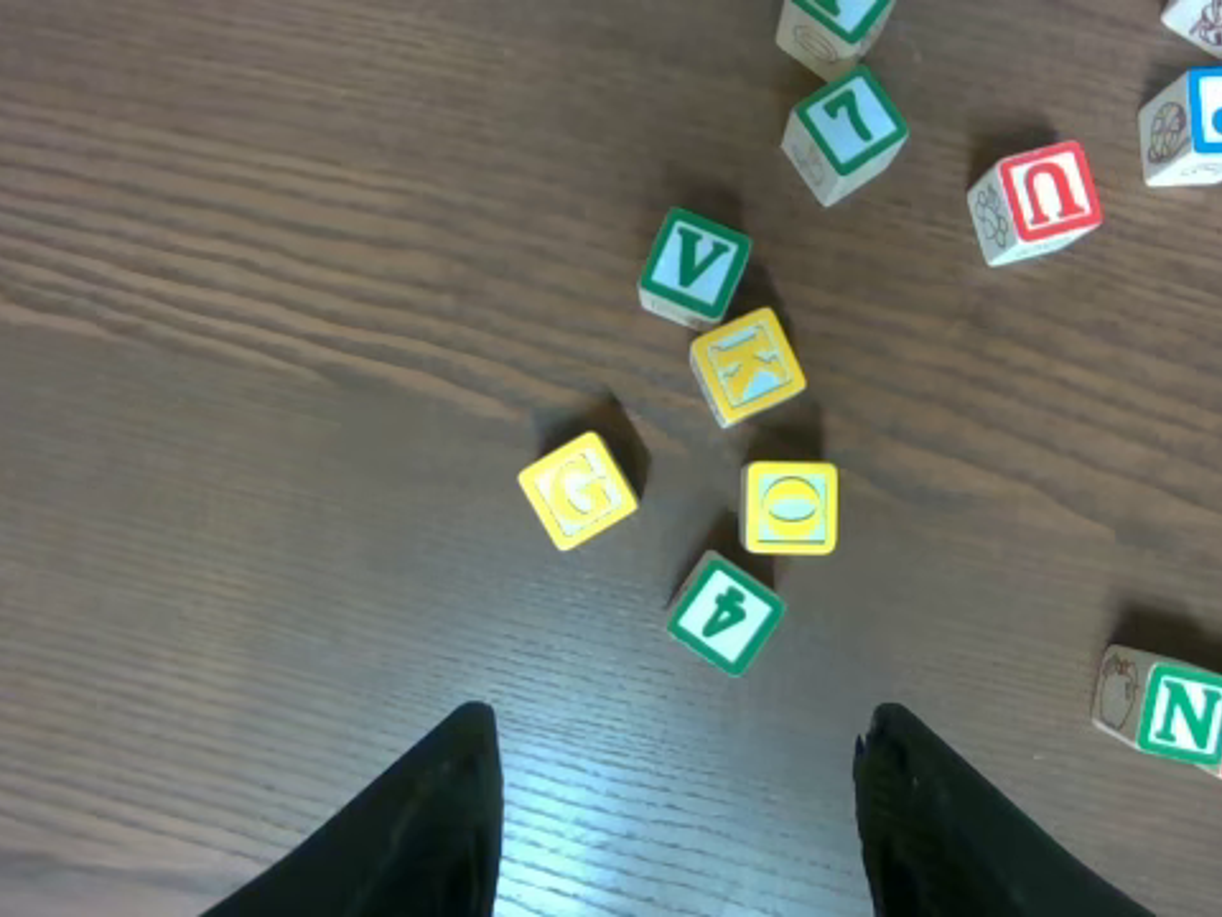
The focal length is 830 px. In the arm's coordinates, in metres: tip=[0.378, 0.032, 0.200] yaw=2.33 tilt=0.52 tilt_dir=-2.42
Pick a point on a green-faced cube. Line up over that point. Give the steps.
Green-faced cube: pixel (726, 610)
Where the gripper would land: (657, 589)
Error right in the image ≈ 0.023 m
Error up in the image ≈ -0.004 m
Image right, in the arm's axes = (cos(yaw), sin(yaw)) = (cos(2.33), sin(2.33)) = (-0.688, 0.725)
Image up, in the arm's axes = (-sin(yaw), cos(yaw)) = (-0.725, -0.688)
Move = error right · image right + error up · image up = 0.023 · (-0.688, 0.725) + (-0.004) · (-0.725, -0.688) = (-0.013, 0.019) m
Goal = tip + move = (0.378, 0.032) + (-0.013, 0.019) = (0.365, 0.051) m
Distance to move = √((-0.013)² + 0.019²) = 0.023 m
Lined up already (within 0.02 m)? 0.023 ≥ 0.02, so no
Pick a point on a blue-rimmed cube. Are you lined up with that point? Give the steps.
Blue-rimmed cube: pixel (1213, 123)
Where the gripper would land: (657, 589)
Error right in the image ≈ 0.187 m
Error up in the image ≈ 0.161 m
Image right, in the arm's axes = (cos(yaw), sin(yaw)) = (cos(2.33), sin(2.33)) = (-0.688, 0.725)
Image up, in the arm's axes = (-sin(yaw), cos(yaw)) = (-0.725, -0.688)
Move = error right · image right + error up · image up = 0.187 · (-0.688, 0.725) + 0.161 · (-0.725, -0.688) = (-0.245, 0.025) m
Goal = tip + move = (0.378, 0.032) + (-0.245, 0.025) = (0.133, 0.057) m
Distance to move = √((-0.245)² + 0.025²) = 0.246 m
Lined up (within 0.02 m)? 0.246 ≥ 0.02, so no
